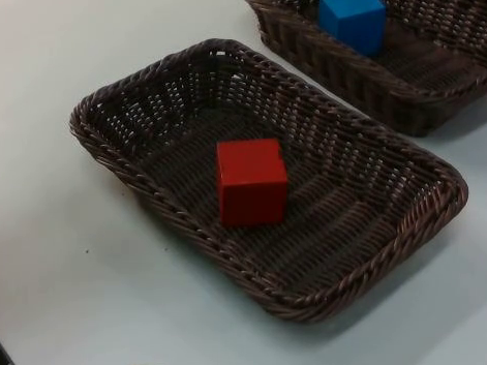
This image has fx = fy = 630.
From the viewpoint of this photo, the blue cube located at (351,13) is 62 centimeters away.
Width-wise, the red cube located at (252,179) comes in at 5 centimeters.
The wicker weave located at (369,195) and the red cube located at (252,179) are 11 centimeters apart.
